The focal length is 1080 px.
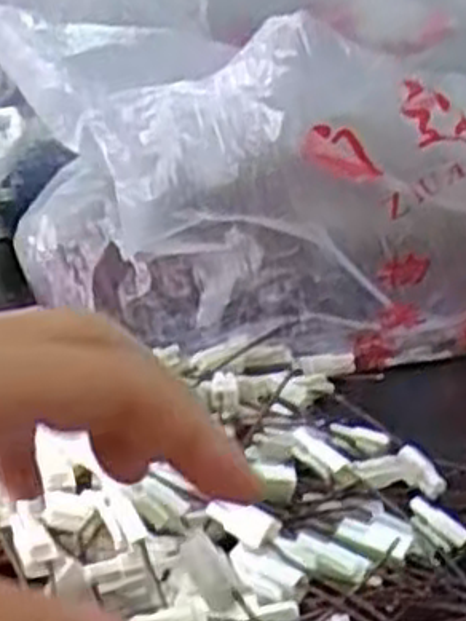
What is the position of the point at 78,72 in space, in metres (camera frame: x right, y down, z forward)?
(-0.065, -0.101, 0.480)

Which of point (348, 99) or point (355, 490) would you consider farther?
point (348, 99)

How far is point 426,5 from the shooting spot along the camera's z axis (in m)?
0.656

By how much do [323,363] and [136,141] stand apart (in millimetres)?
131

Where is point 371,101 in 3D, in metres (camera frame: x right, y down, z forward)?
(0.056, -0.083, 0.442)

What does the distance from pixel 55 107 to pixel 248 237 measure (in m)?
0.101

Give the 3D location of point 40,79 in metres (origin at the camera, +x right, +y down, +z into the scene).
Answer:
(-0.081, -0.097, 0.478)

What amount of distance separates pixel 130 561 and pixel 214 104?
19.7 cm

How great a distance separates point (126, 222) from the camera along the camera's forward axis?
46.8 centimetres

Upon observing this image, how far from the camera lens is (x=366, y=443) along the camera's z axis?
42.5 centimetres

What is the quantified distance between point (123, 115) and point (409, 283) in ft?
0.459

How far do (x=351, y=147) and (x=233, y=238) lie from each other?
0.063m

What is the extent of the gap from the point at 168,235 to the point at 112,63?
0.080 meters

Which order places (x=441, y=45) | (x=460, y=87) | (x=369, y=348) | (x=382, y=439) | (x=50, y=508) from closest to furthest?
(x=50, y=508) < (x=382, y=439) < (x=369, y=348) < (x=460, y=87) < (x=441, y=45)

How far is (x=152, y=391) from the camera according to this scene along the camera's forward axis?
0.783ft

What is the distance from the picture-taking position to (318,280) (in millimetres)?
485

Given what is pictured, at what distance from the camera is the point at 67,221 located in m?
0.513

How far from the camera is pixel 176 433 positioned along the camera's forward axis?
24.9 cm

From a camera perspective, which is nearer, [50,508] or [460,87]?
[50,508]

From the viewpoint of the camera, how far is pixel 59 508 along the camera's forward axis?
0.344 meters

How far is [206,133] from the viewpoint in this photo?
44.4cm

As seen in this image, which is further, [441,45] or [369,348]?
[441,45]

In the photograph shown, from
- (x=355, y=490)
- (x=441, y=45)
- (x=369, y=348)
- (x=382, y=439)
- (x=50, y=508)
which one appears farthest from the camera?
(x=441, y=45)
